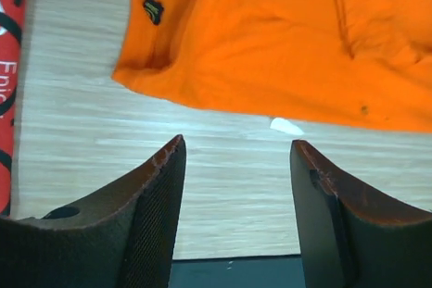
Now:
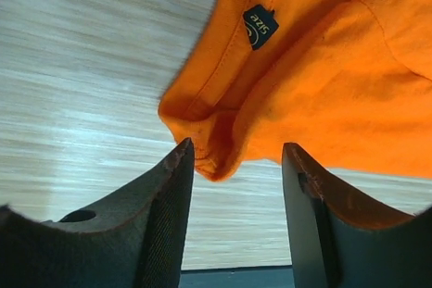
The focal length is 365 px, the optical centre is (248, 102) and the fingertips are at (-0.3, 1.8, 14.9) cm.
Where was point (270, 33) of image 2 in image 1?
[160, 13]
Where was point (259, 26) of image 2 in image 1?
[152, 9]
